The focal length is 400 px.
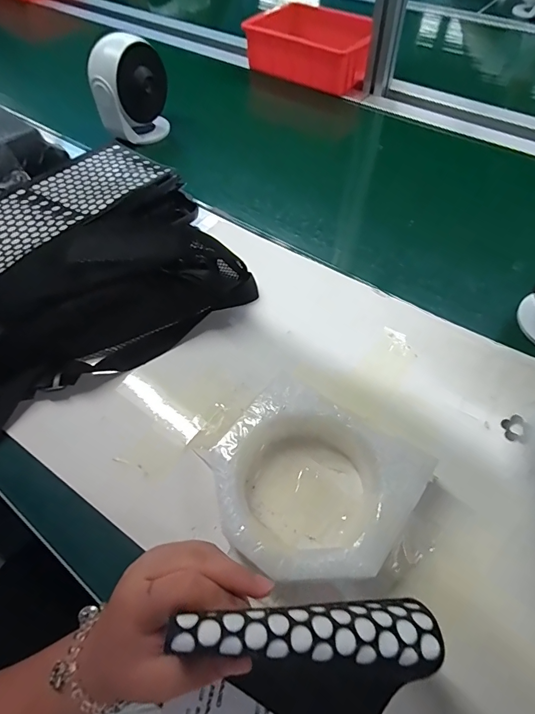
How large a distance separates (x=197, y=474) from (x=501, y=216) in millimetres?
854

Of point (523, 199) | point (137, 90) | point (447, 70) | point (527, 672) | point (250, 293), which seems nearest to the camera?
point (527, 672)

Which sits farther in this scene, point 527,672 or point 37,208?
point 37,208

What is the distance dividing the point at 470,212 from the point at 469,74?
0.773 metres

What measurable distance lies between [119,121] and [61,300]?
0.370 meters

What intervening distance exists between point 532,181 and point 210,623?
3.114 ft

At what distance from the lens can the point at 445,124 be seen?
78.0 centimetres

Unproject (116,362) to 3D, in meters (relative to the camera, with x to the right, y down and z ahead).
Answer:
(-0.149, 0.006, 0.394)

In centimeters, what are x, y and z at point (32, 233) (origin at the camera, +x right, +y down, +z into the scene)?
(-26.2, -13.7, 44.4)

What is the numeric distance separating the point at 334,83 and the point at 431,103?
0.197 meters

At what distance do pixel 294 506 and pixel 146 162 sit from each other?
0.475 m

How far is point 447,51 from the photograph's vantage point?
4.108 feet

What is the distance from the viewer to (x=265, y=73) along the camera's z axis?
2.586 feet

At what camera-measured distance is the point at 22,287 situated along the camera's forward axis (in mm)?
382

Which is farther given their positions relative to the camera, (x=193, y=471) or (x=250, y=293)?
(x=250, y=293)

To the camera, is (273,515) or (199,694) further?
(273,515)

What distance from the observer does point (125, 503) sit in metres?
0.325

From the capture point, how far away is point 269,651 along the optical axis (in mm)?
182

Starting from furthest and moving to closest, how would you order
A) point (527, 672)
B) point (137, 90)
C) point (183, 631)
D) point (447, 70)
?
point (447, 70) → point (137, 90) → point (527, 672) → point (183, 631)

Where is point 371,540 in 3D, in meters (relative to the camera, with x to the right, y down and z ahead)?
(0.073, 0.128, 0.274)

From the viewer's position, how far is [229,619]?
0.187 m

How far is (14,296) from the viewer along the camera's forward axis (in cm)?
37.8

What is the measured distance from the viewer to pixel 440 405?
1.181ft
